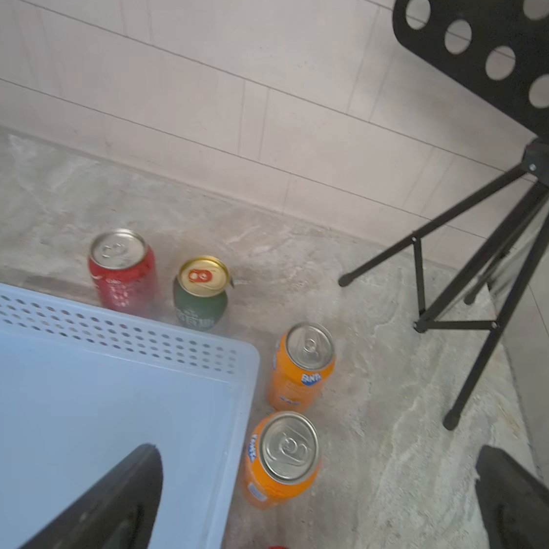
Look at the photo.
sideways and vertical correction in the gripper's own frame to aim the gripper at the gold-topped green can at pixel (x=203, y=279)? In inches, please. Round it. 5 in to the left, 3 in down
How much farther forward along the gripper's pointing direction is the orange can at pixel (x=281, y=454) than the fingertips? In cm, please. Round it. approximately 12 cm
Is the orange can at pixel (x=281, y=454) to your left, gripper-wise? yes
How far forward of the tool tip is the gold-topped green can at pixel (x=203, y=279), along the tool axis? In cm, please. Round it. approximately 26 cm
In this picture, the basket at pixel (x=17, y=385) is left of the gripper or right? left
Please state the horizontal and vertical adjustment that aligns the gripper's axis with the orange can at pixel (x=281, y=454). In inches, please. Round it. 1 in to the left, 6 in down
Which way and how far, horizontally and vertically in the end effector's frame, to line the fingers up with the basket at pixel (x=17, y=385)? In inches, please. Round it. 13 in to the left, 7 in down
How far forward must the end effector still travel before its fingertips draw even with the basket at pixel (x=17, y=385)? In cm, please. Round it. approximately 20 cm
